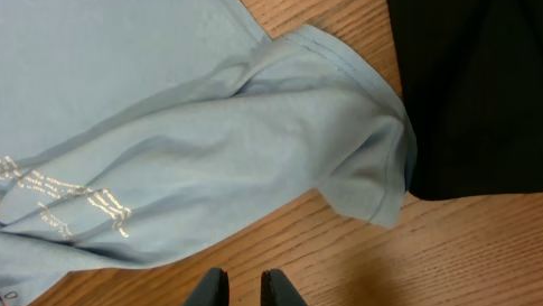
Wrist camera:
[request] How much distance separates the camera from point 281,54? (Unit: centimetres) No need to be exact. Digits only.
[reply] 27
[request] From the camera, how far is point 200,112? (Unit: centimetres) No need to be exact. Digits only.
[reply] 29
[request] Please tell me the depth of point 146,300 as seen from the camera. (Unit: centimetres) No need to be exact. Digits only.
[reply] 35
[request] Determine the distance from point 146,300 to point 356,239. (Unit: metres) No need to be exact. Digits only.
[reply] 0.21
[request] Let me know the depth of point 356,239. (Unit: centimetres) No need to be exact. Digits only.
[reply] 30
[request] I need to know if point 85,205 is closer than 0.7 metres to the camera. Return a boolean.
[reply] true
